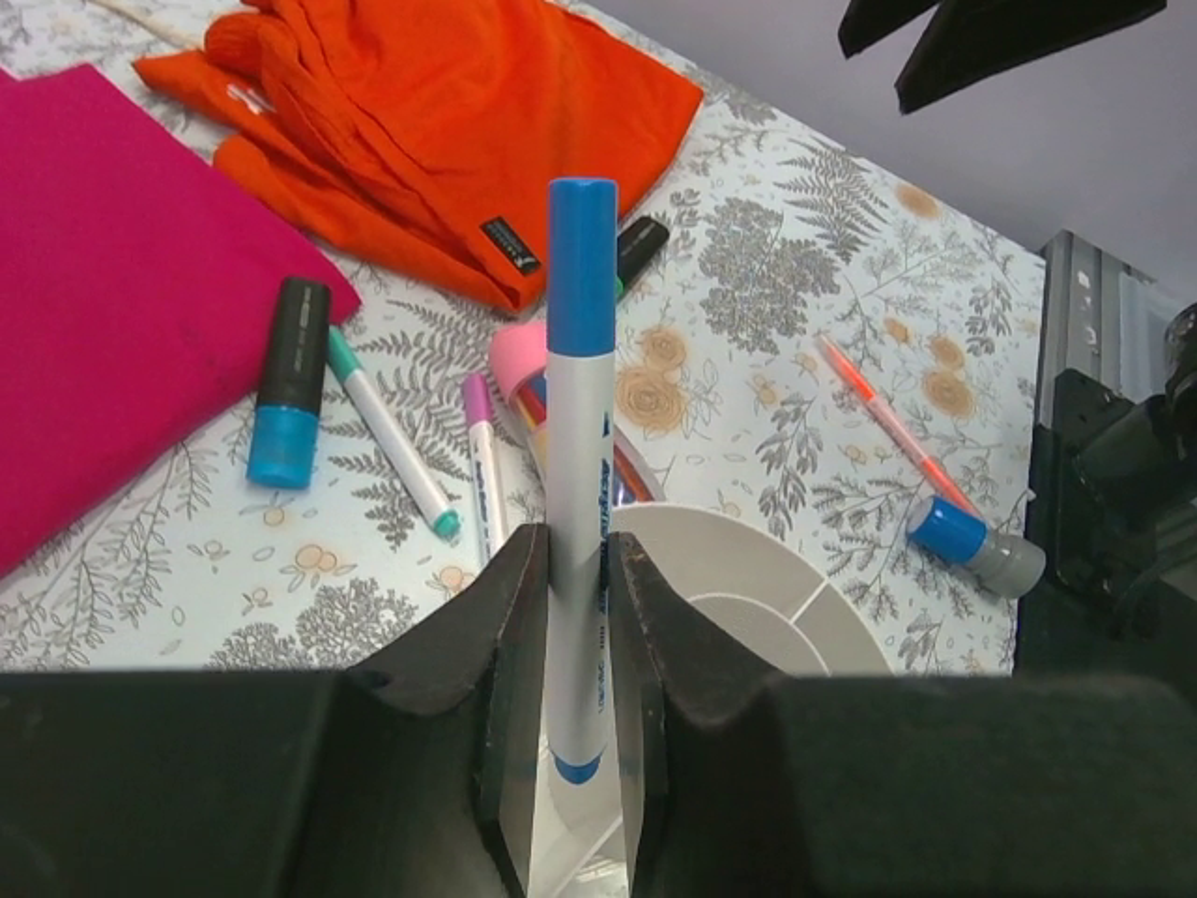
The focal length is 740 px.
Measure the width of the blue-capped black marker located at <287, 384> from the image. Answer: about 25 mm
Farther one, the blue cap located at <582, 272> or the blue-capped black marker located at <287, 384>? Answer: the blue-capped black marker
